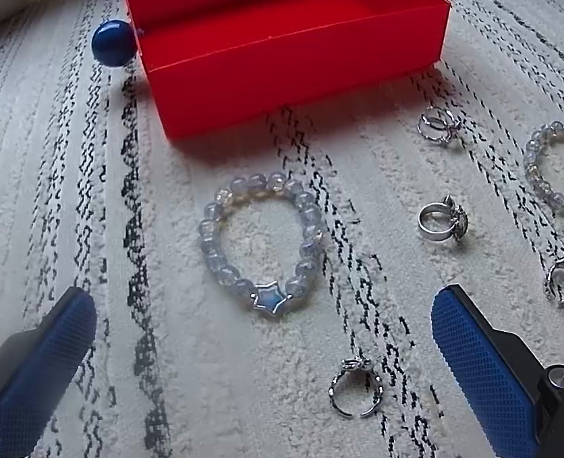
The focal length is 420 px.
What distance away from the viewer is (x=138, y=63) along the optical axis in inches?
11.36

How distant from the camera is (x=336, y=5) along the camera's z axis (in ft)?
1.06

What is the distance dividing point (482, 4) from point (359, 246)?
313mm

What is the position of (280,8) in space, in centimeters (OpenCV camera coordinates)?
(0.1, -19.0, 32.3)

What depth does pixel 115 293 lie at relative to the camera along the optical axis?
18.3 centimetres

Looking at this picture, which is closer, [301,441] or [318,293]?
[301,441]

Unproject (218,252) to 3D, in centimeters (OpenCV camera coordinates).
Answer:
(-2.9, 1.1, 19.1)

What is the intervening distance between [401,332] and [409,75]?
0.18 metres

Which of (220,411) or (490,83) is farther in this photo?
(490,83)

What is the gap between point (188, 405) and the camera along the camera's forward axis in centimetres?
15.3

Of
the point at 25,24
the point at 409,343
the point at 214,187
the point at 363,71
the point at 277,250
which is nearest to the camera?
the point at 409,343

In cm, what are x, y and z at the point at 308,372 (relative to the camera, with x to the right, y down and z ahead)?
(1.1, 5.8, 16.0)

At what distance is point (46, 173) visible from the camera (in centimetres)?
22.8

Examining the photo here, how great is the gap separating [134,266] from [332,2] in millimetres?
282

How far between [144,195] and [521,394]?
0.647 ft

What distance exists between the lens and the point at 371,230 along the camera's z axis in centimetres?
19.7

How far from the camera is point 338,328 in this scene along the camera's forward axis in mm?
171

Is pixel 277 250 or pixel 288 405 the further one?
pixel 277 250

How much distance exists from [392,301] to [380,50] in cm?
15.3

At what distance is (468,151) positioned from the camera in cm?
22.3

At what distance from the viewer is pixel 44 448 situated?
0.14 metres

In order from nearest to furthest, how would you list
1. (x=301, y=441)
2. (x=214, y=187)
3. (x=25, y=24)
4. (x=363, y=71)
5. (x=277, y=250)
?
(x=301, y=441)
(x=277, y=250)
(x=214, y=187)
(x=363, y=71)
(x=25, y=24)

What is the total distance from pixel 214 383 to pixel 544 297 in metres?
0.15
